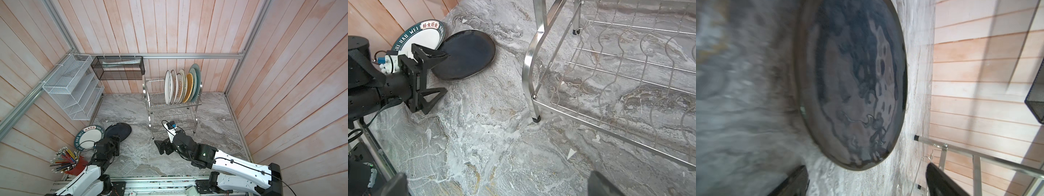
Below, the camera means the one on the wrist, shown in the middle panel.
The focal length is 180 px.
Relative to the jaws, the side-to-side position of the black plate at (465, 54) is 0.081 metres left.
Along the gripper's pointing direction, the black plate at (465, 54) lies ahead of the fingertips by 0.430 metres.
